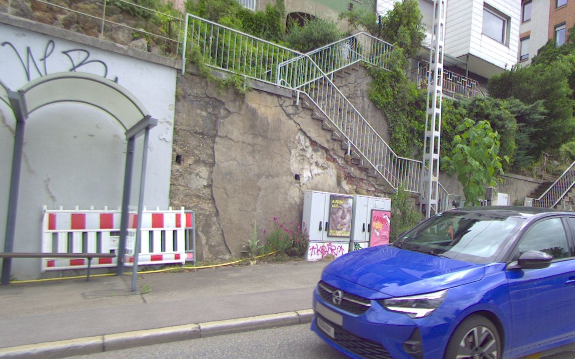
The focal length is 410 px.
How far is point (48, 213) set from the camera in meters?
6.92

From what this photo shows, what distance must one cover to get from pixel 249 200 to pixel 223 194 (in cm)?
57

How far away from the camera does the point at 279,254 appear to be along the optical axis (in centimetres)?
859

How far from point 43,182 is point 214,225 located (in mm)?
2828

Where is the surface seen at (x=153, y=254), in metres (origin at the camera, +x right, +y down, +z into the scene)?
(-2.36, 1.29, 7.52)

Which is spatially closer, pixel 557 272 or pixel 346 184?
pixel 557 272

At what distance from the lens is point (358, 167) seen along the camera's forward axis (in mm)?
10252

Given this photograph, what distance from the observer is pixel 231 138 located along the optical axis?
8.51m

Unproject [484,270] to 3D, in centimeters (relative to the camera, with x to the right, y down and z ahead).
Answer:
(168, 74, 335)

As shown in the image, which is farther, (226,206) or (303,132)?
(303,132)

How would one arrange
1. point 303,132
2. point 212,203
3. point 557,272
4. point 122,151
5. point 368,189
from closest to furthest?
point 557,272, point 122,151, point 212,203, point 303,132, point 368,189

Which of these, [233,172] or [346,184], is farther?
[346,184]

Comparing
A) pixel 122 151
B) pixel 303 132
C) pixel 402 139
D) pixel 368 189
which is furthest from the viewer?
pixel 402 139

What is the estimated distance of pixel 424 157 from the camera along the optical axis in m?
13.5

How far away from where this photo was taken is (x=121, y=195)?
22.7 feet

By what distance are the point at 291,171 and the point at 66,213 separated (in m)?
4.31

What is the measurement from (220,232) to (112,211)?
1.95m

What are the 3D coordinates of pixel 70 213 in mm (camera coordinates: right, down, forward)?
(-3501, 551, 7057)

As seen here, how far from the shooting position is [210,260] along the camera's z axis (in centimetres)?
791

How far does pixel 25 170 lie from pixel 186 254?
282 cm

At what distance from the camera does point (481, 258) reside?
145 inches

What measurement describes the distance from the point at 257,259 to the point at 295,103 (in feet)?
11.5

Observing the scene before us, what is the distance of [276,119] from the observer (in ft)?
30.0
